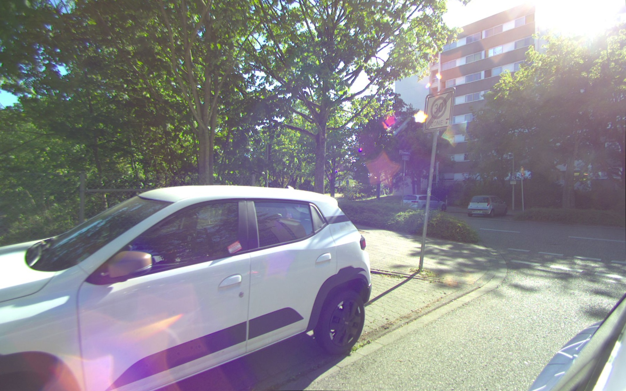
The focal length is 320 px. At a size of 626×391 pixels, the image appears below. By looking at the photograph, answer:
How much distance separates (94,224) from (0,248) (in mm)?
759

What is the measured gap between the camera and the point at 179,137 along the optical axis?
6731 millimetres

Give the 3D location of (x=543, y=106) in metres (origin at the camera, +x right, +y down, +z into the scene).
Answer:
(12.52, -4.40, 17.25)

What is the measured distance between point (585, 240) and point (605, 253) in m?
2.57

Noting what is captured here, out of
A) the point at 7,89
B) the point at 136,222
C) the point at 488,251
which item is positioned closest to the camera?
the point at 136,222

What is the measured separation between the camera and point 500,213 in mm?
24100

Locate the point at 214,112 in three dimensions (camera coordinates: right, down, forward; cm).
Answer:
(-199, -162, 687)

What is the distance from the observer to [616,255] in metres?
7.66

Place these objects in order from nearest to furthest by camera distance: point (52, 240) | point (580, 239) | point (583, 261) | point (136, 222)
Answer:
1. point (136, 222)
2. point (52, 240)
3. point (583, 261)
4. point (580, 239)

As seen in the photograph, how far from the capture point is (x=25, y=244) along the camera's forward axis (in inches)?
95.3

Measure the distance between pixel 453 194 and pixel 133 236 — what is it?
4110cm

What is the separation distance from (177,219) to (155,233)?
119cm

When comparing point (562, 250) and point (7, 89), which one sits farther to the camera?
point (562, 250)

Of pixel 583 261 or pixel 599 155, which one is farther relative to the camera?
pixel 599 155

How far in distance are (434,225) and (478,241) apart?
1509mm

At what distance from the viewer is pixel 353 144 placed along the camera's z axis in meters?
35.3

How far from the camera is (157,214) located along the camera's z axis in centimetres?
207

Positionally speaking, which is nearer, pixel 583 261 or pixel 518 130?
pixel 583 261

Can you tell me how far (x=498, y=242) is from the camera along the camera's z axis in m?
9.65

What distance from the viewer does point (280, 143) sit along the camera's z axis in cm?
4948

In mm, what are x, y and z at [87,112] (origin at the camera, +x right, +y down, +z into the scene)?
(-5209, -1799, 7603)

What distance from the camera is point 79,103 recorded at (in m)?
8.62

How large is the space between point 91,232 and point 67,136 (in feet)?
18.1
